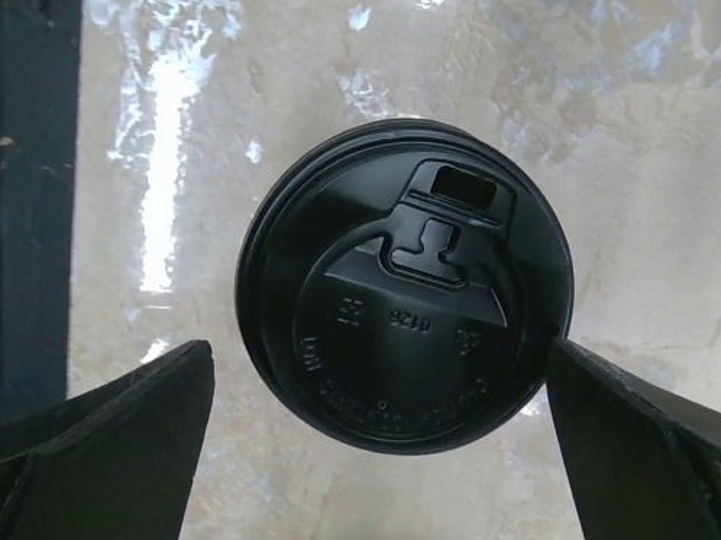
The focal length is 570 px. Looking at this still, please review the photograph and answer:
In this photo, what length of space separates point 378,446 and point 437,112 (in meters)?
0.155

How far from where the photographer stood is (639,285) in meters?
0.275

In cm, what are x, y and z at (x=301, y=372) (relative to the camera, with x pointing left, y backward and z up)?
(1.5, -14.3, -2.6)

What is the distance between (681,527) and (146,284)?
0.742 feet

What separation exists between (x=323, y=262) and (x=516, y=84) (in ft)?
0.515

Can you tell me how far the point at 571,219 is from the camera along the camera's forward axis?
0.265m

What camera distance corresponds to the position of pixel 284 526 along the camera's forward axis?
0.935ft

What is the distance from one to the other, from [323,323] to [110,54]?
0.537 feet

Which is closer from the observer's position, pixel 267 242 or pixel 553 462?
pixel 267 242

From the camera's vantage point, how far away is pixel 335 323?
14.1 cm

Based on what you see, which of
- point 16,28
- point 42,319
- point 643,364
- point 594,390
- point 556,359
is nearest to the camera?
point 594,390

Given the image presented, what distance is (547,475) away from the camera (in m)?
0.293

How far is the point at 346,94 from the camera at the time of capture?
244 millimetres

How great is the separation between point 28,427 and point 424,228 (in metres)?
0.090

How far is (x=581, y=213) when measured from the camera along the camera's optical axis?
0.264 meters

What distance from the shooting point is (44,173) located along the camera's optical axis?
0.241 m

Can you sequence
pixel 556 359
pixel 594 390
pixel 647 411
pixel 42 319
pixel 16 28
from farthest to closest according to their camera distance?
pixel 42 319 → pixel 16 28 → pixel 556 359 → pixel 594 390 → pixel 647 411

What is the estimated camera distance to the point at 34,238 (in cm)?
24.6

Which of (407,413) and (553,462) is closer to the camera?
(407,413)

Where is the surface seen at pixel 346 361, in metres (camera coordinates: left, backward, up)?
(0.003, -0.143, -0.023)

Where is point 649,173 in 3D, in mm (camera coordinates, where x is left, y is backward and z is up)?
(-136, -263, 46)

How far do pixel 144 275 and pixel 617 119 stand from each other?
0.224 meters
